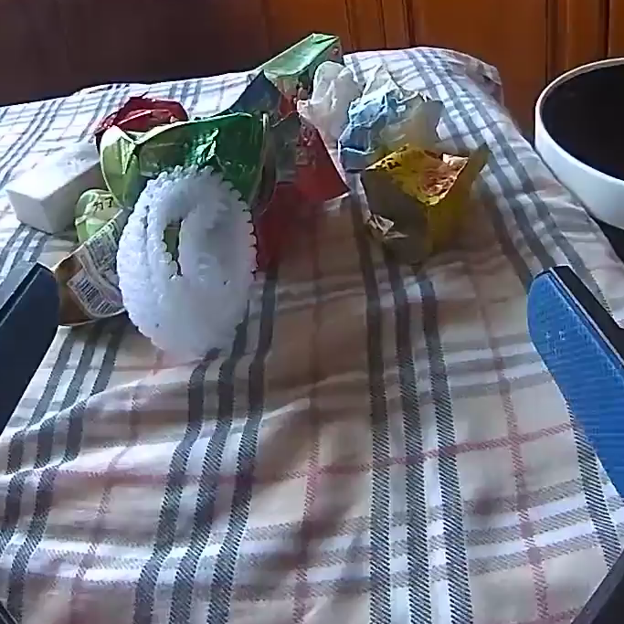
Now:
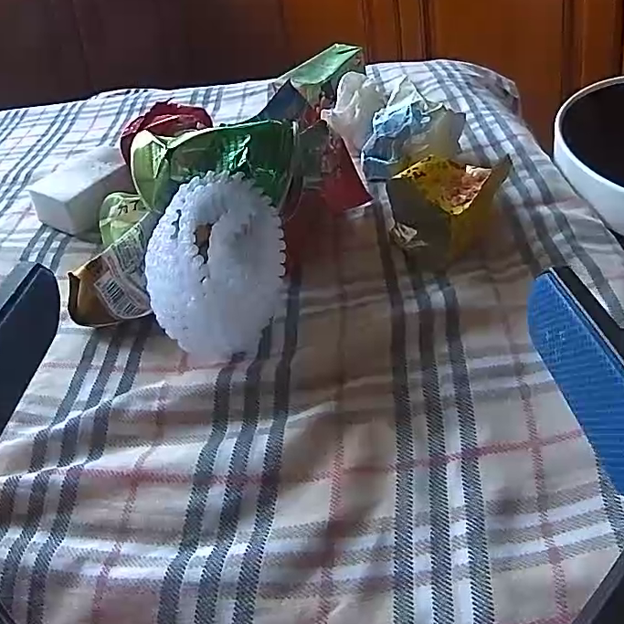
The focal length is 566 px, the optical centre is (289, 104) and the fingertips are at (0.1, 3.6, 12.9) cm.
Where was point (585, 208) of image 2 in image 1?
[566, 196]
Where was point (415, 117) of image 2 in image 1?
[390, 106]
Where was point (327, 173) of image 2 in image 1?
[302, 165]
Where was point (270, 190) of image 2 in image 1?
[240, 184]
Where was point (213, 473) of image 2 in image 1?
[186, 473]
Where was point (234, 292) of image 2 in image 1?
[205, 288]
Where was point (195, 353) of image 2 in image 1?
[170, 351]
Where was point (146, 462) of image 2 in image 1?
[120, 463]
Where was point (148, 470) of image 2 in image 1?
[122, 470]
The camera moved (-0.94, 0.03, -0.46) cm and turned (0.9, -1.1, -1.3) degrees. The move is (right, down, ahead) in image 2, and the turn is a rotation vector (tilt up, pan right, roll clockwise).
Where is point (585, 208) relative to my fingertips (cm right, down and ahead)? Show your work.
In image 1: (566, 196)
Lens distortion: too large to triangulate
Estimated depth ≈ 29.0 cm
Right of the camera ≈ 17.0 cm
Down from the camera ≈ 6.0 cm
From the fingertips = (right, down, depth) − fingertips = (17.0, 6.0, 29.0) − (0.1, 3.6, 12.9) = (16.9, 2.4, 16.1) cm
If I closed now, would that point be between the fingertips? no
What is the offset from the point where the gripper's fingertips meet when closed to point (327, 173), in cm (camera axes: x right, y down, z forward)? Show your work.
In image 1: (302, 165)
Lens distortion: small
With the camera's turn undone = (302, 165) rotated by (-0.9, 1.1, 1.3) degrees = (311, 174)
Parallax in x = 311 − 327 = -16 px
Pixels from centre = 311 − 289 = 22 px
Depth = (focal length × move right − pixels from centre × move ahead) ÷ parallax = (566 × (-0.94) − 22 × (-0.46)) ÷ (-16) = (-532.04 − (-10.12)) ÷ (-16) = -521.92 ÷ (-16) = 32.6 cm
Right of the camera = (x − centre x) × depth ÷ focal length = (327 − 289) × 32.6 ÷ 566 = 2.2 cm
Down from the camera = (y − centre y) × depth ÷ focal length = (173 − 104) × 32.6 ÷ 566 = 4.0 cm
From the fingertips = (right, down, depth) − fingertips = (2.2, 4.0, 32.6) − (0.1, 3.6, 12.9) = (2.1, 0.4, 19.7) cm
If I closed now, would that point be between the fingertips? no
